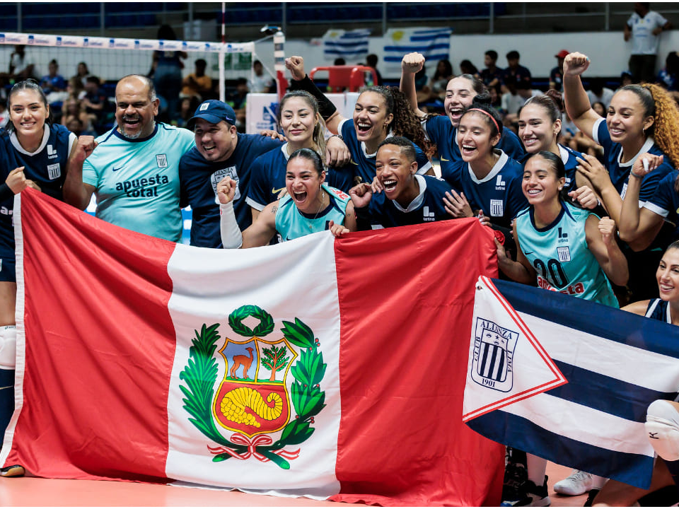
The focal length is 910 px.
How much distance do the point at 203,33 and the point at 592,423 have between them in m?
16.4

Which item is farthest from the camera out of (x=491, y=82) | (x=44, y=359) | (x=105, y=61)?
(x=105, y=61)

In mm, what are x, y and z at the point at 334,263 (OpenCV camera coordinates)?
(-27, 45, 4685)

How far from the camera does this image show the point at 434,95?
15.5 meters

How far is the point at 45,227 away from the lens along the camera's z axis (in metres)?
5.21

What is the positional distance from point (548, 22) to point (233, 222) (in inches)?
528

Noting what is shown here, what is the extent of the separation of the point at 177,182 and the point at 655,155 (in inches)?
109

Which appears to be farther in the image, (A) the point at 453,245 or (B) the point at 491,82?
(B) the point at 491,82

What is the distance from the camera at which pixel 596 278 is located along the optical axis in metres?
4.44

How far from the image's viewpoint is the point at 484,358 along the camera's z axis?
4.31 meters

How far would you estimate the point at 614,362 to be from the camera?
13.3 ft

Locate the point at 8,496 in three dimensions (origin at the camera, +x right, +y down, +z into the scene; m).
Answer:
(-1.70, 1.25, 4.73)

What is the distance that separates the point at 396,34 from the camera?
17417 millimetres

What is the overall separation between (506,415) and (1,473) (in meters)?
2.82

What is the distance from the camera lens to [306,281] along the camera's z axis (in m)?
4.73

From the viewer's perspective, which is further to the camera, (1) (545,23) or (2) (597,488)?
(1) (545,23)

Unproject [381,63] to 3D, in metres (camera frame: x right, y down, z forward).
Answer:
(0.81, -3.69, 17.56)

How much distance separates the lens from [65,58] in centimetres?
2102

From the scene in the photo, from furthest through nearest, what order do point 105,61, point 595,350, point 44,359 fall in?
point 105,61 > point 44,359 > point 595,350

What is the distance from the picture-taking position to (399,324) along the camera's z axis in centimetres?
457

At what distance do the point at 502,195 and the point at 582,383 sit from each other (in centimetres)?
113

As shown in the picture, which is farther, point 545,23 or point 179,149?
point 545,23

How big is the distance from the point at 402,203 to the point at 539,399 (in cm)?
127
